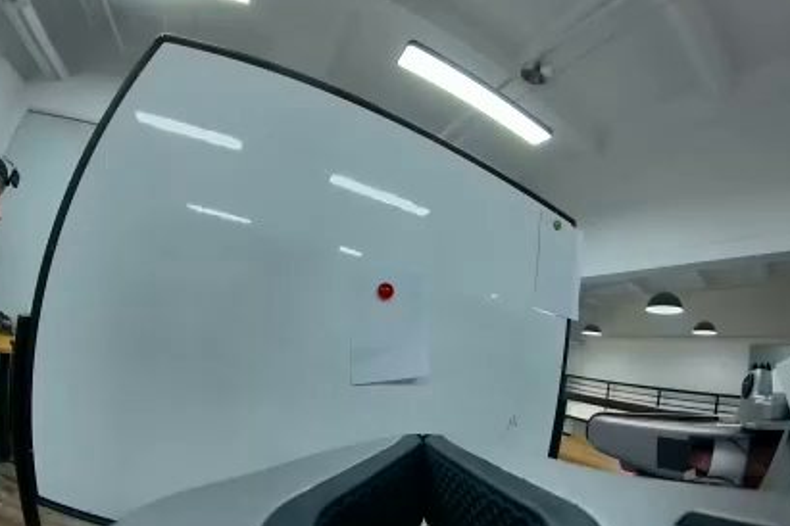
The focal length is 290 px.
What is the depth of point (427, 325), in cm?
57.0
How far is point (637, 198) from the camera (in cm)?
248.1
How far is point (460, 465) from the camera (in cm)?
8.2
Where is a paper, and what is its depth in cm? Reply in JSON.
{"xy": [387, 327], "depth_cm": 52.6}
